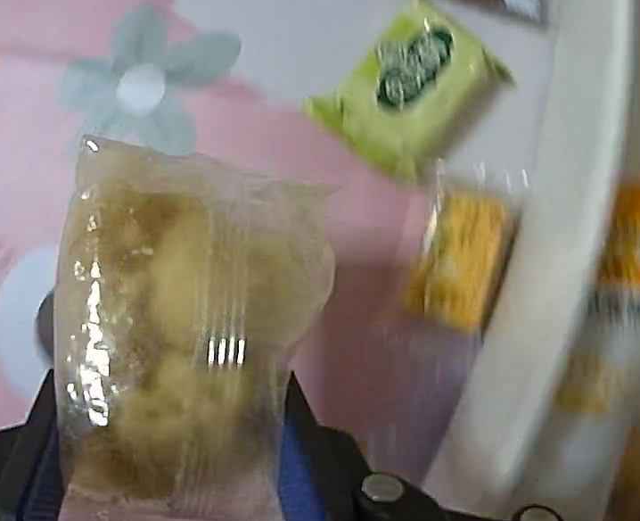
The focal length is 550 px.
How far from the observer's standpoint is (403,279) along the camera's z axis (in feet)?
0.665

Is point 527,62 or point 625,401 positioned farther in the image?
point 527,62

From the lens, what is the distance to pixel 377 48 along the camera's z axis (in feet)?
0.624

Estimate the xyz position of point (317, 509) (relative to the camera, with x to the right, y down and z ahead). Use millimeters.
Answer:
(1, 38, 78)

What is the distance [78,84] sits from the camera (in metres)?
0.214

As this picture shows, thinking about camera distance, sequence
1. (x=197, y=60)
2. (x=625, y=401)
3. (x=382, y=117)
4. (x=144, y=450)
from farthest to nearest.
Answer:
(x=197, y=60) > (x=382, y=117) > (x=625, y=401) > (x=144, y=450)

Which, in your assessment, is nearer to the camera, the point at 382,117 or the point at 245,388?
the point at 245,388

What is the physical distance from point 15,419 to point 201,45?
0.609ft

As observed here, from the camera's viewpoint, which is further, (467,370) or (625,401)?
(467,370)

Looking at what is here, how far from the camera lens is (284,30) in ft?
0.685

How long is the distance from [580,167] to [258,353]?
0.303 feet

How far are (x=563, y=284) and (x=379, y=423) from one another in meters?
0.107

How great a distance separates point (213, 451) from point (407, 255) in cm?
12.5

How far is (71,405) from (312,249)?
0.054 m

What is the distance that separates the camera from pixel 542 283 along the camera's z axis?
0.444 feet

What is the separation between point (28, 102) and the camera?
21.6 cm

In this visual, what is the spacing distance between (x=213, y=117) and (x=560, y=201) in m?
0.135

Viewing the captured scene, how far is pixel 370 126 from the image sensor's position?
191mm

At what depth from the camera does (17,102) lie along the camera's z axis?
0.216 metres

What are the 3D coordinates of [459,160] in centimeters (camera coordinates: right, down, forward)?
(5.4, -3.7, 20.3)

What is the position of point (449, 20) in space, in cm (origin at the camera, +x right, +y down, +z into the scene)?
(5.2, -8.6, 18.7)

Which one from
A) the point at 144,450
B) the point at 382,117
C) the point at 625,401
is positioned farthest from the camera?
the point at 382,117

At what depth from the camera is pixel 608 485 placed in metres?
0.137
